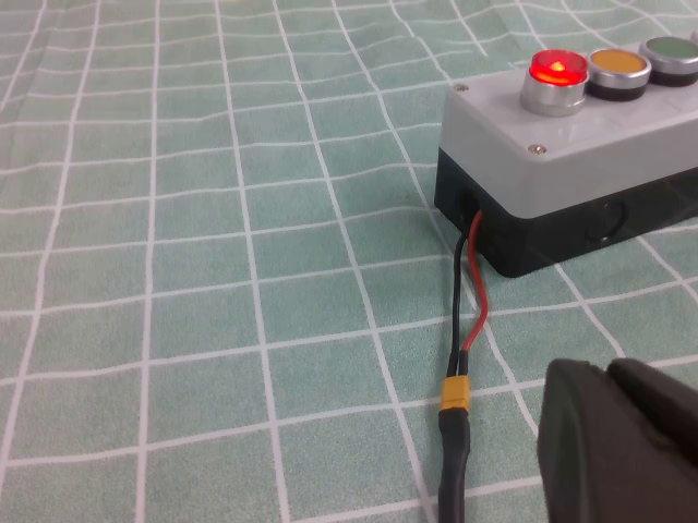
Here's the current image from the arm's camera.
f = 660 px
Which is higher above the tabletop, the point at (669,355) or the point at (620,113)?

The point at (620,113).

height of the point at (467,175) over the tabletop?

1.3 in.

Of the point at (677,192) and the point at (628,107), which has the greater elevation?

The point at (628,107).

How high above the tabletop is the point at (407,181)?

0.0 in.

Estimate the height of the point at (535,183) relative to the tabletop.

2.0 in.

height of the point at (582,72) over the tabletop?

3.2 in.

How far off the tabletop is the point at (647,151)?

2.0 in.

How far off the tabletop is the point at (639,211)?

0.6 in.

